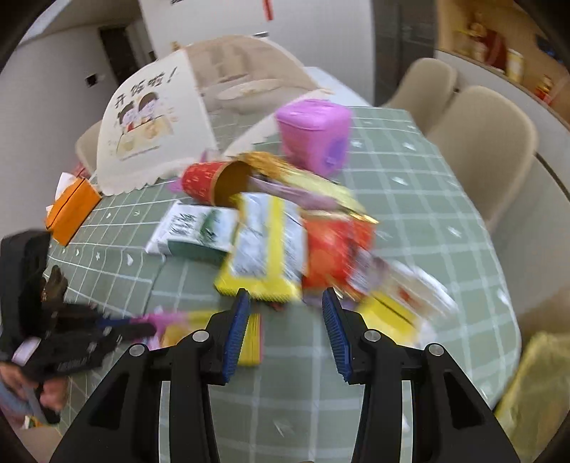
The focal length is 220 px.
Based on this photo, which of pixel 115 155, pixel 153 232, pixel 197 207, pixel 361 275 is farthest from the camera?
pixel 115 155

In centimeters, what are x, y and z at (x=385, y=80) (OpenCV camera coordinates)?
(79.6, -126.7, 128.0)

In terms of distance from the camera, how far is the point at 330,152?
0.256m

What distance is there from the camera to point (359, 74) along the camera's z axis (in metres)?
1.452

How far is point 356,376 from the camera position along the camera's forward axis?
6.4cm

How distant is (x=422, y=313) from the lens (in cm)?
13.2

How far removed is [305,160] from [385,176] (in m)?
0.119

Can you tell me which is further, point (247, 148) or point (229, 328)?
point (247, 148)

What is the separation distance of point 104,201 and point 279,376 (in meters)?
0.503

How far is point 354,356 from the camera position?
0.228 feet

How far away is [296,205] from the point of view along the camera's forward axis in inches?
9.07

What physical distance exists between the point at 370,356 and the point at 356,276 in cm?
10.9

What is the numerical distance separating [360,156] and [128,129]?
460 millimetres

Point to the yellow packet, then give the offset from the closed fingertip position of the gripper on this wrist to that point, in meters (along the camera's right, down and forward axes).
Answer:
(267, 249), offset (-0.016, -0.028, 0.057)

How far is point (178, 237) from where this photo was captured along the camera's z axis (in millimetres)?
228

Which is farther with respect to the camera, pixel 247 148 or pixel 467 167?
pixel 467 167

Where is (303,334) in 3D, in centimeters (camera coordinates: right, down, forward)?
(1.6, 8.3, 18.0)

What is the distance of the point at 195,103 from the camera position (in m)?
0.309
